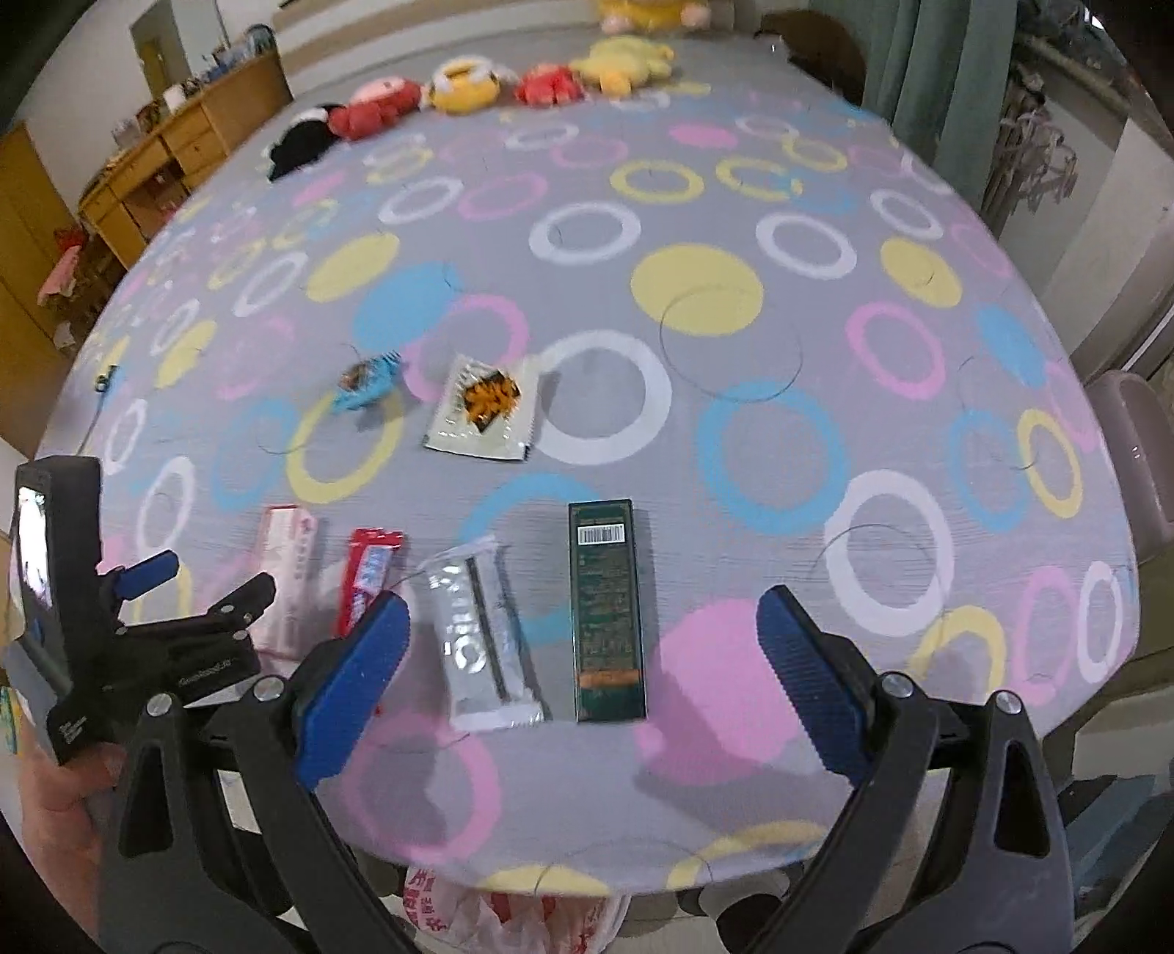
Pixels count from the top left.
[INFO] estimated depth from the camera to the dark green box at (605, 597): 225 millimeters.
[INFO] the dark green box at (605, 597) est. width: 34 millimeters.
